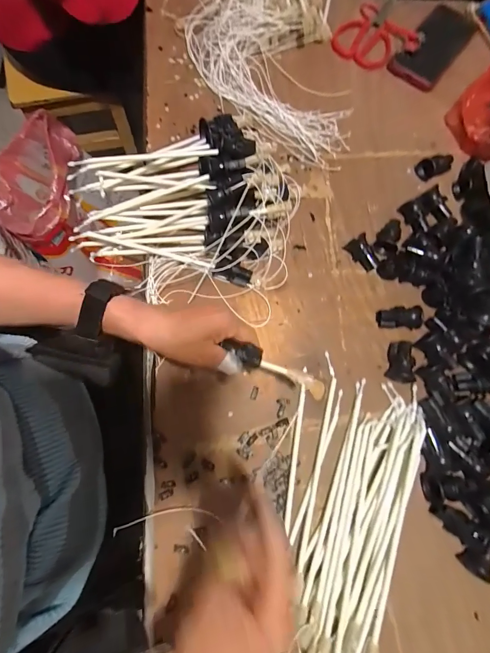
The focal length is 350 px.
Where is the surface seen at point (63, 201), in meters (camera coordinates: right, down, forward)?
(-0.356, -0.246, 0.644)

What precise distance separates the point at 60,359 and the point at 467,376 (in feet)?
1.44

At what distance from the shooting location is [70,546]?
32.7cm

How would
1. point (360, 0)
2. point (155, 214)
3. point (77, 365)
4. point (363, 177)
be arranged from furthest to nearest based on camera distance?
1. point (360, 0)
2. point (363, 177)
3. point (155, 214)
4. point (77, 365)

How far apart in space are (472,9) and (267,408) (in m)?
0.72

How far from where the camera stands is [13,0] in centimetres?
52.4

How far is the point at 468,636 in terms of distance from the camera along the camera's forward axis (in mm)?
378

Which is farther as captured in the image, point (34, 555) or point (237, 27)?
point (237, 27)

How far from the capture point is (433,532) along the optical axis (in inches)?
16.21

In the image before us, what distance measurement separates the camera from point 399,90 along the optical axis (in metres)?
0.52

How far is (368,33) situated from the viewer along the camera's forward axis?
0.55m

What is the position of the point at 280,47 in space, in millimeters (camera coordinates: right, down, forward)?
(54, -437, 521)

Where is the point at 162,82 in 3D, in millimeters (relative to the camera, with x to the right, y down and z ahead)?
(-122, -360, 484)

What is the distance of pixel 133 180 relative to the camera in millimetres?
416

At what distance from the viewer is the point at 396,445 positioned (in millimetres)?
396

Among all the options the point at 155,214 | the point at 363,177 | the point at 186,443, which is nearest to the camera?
the point at 186,443

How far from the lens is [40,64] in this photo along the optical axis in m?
0.63

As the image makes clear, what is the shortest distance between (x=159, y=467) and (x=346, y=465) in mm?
203

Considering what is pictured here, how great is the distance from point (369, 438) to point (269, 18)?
1.952 feet

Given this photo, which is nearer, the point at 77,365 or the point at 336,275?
the point at 77,365

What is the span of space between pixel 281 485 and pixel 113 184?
40.5cm

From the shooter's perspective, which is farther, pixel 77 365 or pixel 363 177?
pixel 363 177

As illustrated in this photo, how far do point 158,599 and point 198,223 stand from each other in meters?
0.40
